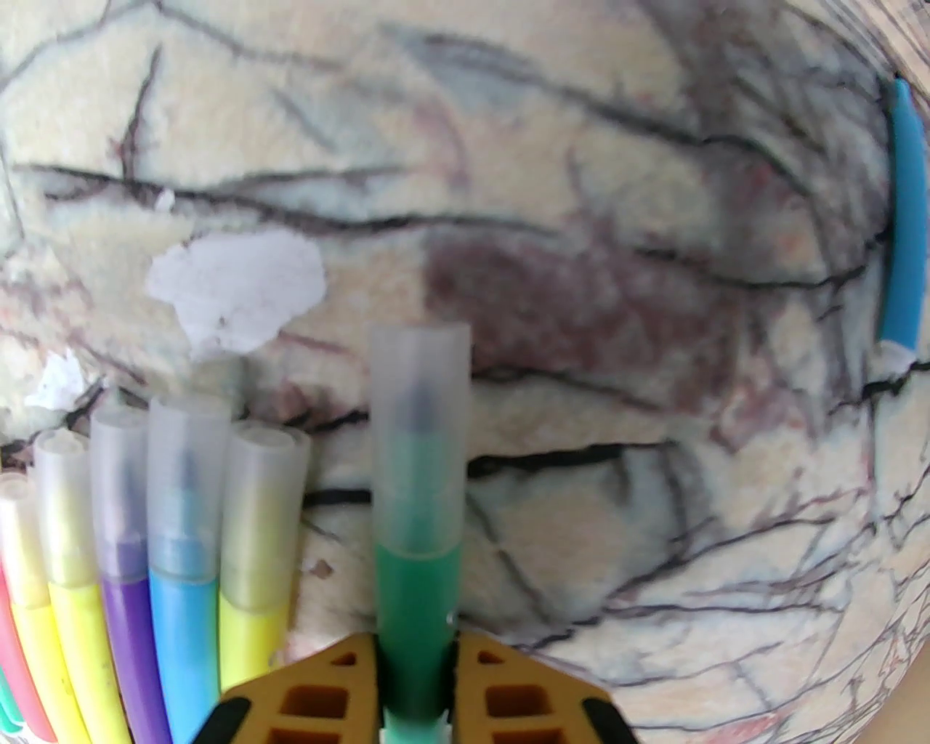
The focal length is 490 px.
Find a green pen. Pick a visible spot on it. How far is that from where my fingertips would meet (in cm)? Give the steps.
Where the fingertips would meet: pixel (430, 618), depth ≈ 9.0 cm
Green pen: pixel (417, 581), depth ≈ 7.3 cm
Forward = object depth - fingertip depth = 7.3 - 9.0 = -1.7 cm
Right of the fingertips ≈ -0.3 cm
Down from the fingertips ≈ -1.6 cm
Straight-line distance = sqrt(forward^2 + right^2 + down^2) = sqrt((-1.7)^2 + (-0.3)^2 + (-1.6)^2) = 2.4 cm
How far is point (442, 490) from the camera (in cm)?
7.1
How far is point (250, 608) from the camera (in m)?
0.083
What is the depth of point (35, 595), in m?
0.083
